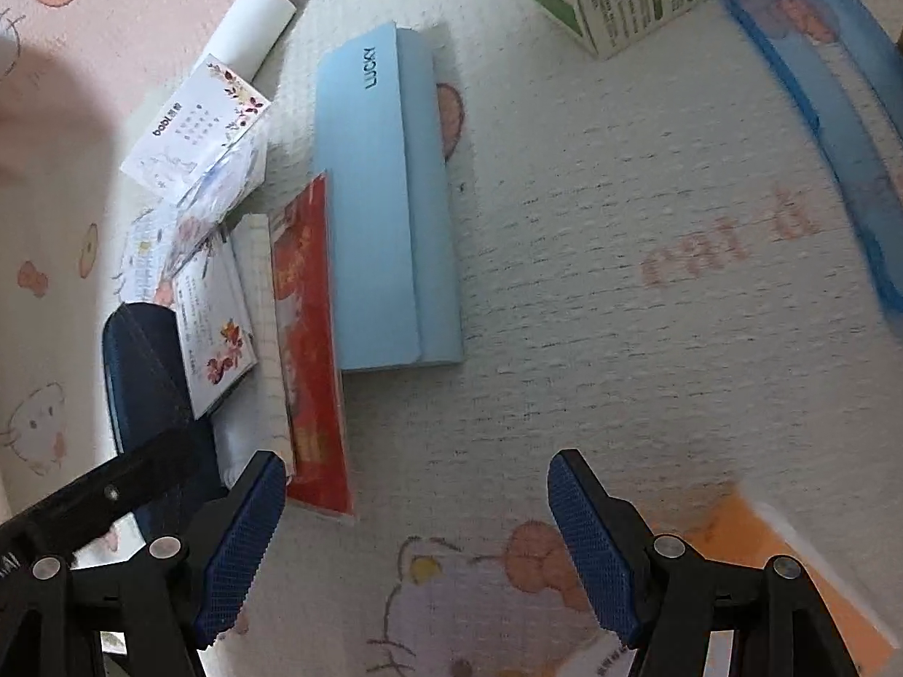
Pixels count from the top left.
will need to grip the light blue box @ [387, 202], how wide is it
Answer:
approx. 5.0 centimeters
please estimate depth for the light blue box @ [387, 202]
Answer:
approx. 16.1 centimeters
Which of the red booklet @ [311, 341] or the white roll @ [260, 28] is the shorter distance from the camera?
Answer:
the red booklet
